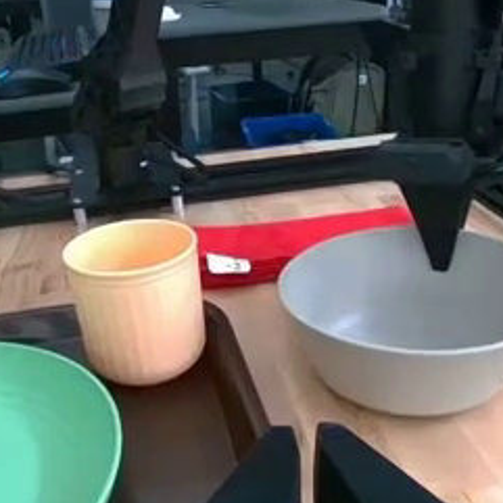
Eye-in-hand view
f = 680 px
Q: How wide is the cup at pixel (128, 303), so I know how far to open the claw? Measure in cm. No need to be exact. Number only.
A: 8
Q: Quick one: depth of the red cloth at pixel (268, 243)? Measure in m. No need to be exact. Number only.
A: 0.64
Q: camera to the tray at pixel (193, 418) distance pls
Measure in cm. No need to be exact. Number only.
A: 42
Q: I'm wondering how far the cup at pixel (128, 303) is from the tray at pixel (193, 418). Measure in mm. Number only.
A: 81
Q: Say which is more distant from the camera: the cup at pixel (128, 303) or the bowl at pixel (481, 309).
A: bowl
